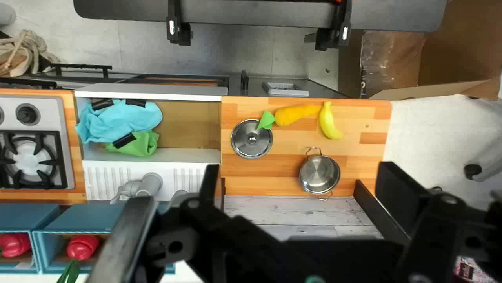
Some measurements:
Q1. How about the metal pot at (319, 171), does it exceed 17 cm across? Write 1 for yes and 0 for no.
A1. 0

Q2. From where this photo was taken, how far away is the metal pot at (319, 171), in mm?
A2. Close to 699 mm.

